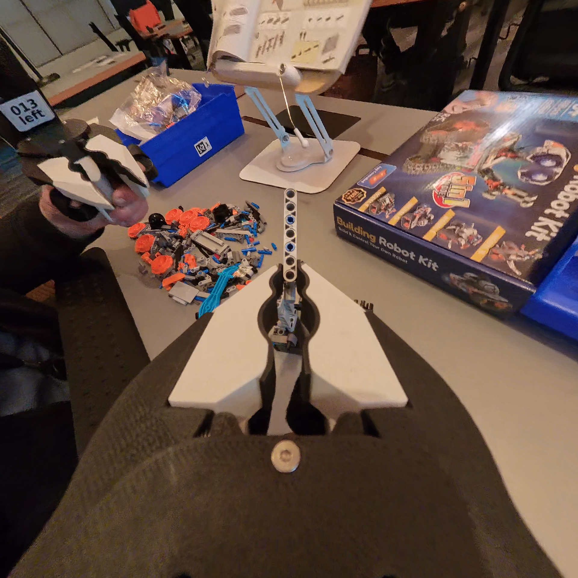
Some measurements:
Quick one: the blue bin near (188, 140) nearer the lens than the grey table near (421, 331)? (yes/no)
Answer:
no
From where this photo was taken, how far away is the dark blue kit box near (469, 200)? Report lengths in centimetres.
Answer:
approximately 26.3 centimetres
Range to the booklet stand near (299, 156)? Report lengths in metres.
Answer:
approximately 0.498 metres
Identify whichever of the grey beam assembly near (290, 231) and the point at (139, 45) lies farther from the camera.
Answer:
the point at (139, 45)
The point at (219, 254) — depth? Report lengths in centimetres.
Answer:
approximately 39.9 centimetres
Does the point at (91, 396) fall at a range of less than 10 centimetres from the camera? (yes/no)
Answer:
no
